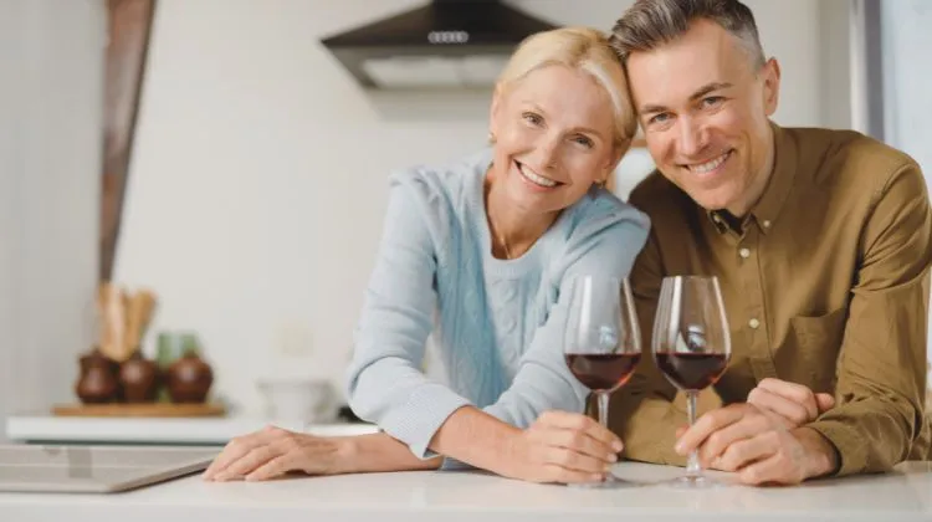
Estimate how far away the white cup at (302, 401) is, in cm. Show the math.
Endpoints: (263, 401), (338, 401)
Physical span ~ 23.8 cm
Apparent span = 338 - 263 = 75 px
Focal length ~ 1110 px
Depth = focal length * physical span / apparent span = 1110 * 23.8 / 75 = 352.2 cm
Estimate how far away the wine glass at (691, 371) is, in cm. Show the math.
Endpoints: (691, 275), (691, 484)
Physical span ~ 23.6 cm
Apparent span = 484 - 275 = 209 px
Depth = focal length * physical span / apparent span = 1110 * 23.6 / 209 = 125.3 cm
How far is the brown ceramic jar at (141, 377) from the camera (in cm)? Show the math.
Endpoints: (139, 351), (139, 403)
Physical span ~ 17.1 cm
Apparent span = 403 - 351 = 52 px
Depth = focal length * physical span / apparent span = 1110 * 17.1 / 52 = 365.0 cm
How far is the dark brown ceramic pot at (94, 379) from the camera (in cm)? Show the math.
Endpoints: (96, 349), (96, 404)
Physical span ~ 18.0 cm
Apparent span = 404 - 349 = 55 px
Depth = focal length * physical span / apparent span = 1110 * 18.0 / 55 = 363.3 cm
